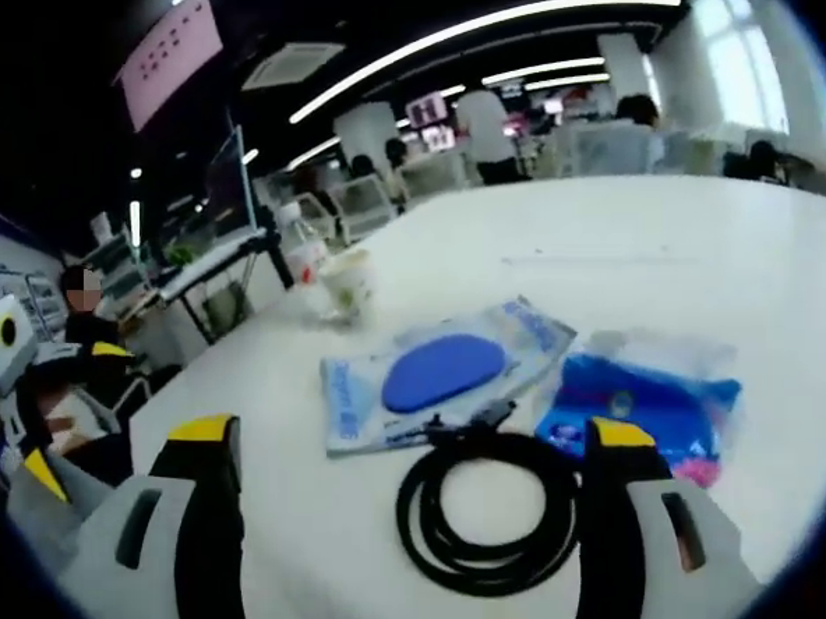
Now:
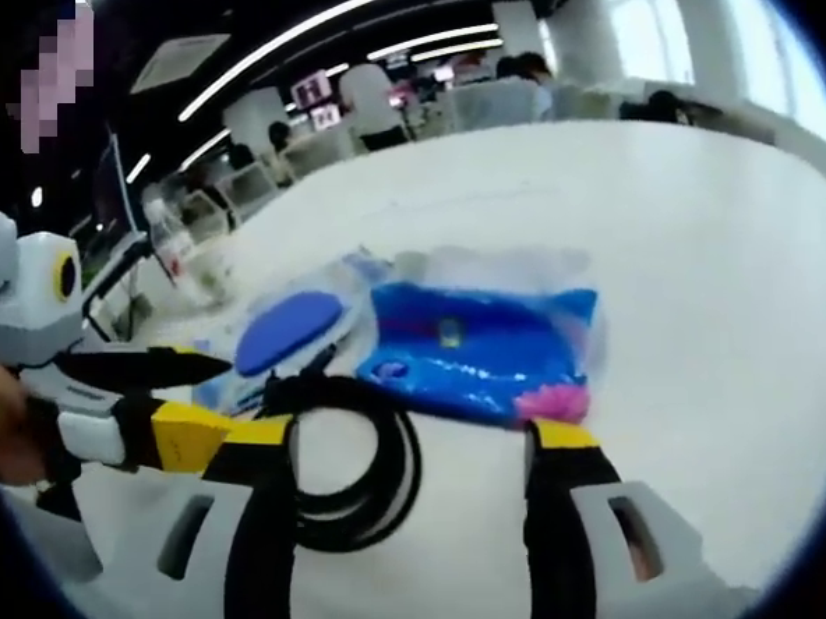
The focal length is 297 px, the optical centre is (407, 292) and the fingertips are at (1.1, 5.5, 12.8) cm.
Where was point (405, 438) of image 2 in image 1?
[570, 498]
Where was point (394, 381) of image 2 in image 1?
[572, 444]
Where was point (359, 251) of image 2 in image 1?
[518, 301]
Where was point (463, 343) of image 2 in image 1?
[631, 416]
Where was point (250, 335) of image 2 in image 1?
[401, 369]
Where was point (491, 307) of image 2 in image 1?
[660, 387]
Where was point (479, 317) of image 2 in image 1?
[647, 394]
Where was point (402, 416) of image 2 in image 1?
[572, 478]
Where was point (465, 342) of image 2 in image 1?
[632, 415]
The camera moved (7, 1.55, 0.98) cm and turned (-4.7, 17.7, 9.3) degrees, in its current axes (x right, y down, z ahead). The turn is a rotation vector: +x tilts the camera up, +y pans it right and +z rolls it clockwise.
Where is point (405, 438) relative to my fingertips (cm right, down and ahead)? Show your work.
Same point in image 1: (570, 498)
Lens distortion: too large to triangulate
Estimated depth ≈ 14.5 cm
Right of the camera ≈ -0.1 cm
Down from the camera ≈ 7.8 cm
Offset = (right, down, depth) - fingertips = (-0.1, 7.8, 14.5) - (1.1, 5.5, 12.8) = (-1.2, 2.3, 1.7) cm
Between the fingers? no
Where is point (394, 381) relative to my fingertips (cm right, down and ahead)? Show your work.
Same point in image 1: (572, 444)
Lens distortion: too large to triangulate
Estimated depth ≈ 16.2 cm
Right of the camera = (x - centre x) × depth / focal length = (394 - 407) × 16.2 / 297 = -0.7 cm
Down from the camera = (y - centre y) × depth / focal length = (381 - 292) × 16.2 / 297 = 4.9 cm
Offset = (right, down, depth) - fingertips = (-0.7, 4.9, 16.2) - (1.1, 5.5, 12.8) = (-1.8, -0.6, 3.4) cm
Between the fingers? no
